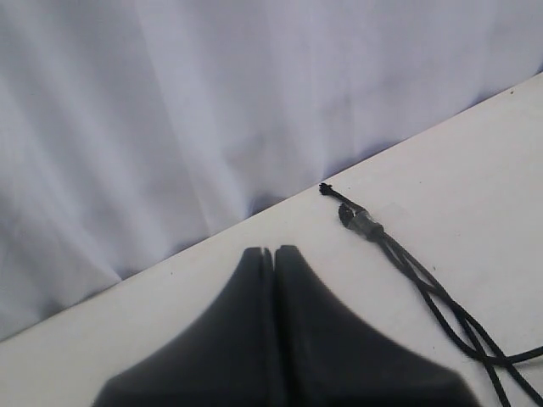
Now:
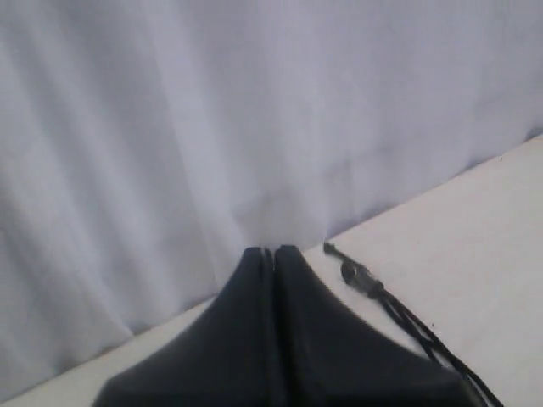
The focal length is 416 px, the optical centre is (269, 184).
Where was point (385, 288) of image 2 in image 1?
[385, 231]
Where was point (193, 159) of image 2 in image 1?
[177, 93]
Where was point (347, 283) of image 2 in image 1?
[345, 226]
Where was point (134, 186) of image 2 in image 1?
[110, 124]
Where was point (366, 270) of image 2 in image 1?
[366, 212]
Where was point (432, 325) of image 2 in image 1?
[433, 268]
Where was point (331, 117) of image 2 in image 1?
[332, 43]
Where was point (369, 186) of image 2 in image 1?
[370, 123]
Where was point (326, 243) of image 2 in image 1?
[322, 184]
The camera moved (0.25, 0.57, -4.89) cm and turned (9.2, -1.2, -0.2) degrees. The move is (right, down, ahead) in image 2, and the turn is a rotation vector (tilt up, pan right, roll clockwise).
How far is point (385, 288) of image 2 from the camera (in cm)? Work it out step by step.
In image 1: (385, 231)
Lens distortion: small
Corrected for the turn = (385, 231) rotated by (-9.2, 1.2, 0.2) degrees = (398, 301)
Shift in x = 398 - 385 = 13 px
Pixels from centre = 398 - 269 = 129 px
Depth = (focal length * move right - pixels from centre * move ahead) / shift = (416 * 0.25 - 129 * (-4.89)) / 13 = (104 - (-630.81)) / 13 = 734.81 / 13 = 56.5 cm
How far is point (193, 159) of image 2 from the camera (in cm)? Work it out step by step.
In image 1: (177, 93)
Lens distortion: small
Corrected for the turn = (177, 93) rotated by (-9.2, 1.2, 0.2) degrees = (188, 161)
Shift in x = 188 - 193 = -5 px, too small to triangulate
Depth: about 52.9 cm
